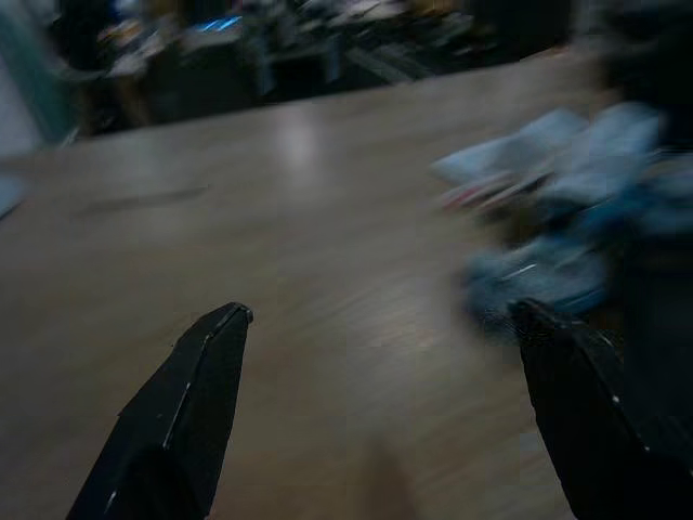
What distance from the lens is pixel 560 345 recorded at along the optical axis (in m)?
0.08

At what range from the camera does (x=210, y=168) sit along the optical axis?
0.42 m

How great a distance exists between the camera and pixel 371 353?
0.689 feet

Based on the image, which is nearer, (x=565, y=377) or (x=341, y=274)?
(x=565, y=377)

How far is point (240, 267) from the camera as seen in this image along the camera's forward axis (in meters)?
0.28

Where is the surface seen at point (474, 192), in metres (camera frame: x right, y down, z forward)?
(0.087, -0.048, 0.316)

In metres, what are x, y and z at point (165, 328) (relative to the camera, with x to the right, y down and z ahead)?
(-0.103, 0.038, 0.244)

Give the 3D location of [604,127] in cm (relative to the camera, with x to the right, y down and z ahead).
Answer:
(15.8, -8.3, 27.8)

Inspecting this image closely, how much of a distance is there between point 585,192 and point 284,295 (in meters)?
0.17

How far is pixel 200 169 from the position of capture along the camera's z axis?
42.2 centimetres

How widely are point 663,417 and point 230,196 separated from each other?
1.128 ft

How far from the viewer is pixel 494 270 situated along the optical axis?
8.76 inches

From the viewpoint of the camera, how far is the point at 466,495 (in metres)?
0.15

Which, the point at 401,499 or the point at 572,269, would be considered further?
the point at 572,269

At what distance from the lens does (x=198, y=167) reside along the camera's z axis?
0.42 metres

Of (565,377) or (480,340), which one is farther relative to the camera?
(480,340)

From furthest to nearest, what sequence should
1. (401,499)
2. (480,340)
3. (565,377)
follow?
1. (480,340)
2. (401,499)
3. (565,377)

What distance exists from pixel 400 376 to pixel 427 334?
2.8 cm

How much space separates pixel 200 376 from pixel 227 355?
0.051 ft

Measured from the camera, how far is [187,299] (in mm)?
262

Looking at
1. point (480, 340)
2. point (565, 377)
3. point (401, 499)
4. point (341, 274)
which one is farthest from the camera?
point (341, 274)

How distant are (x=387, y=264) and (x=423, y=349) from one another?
0.07m
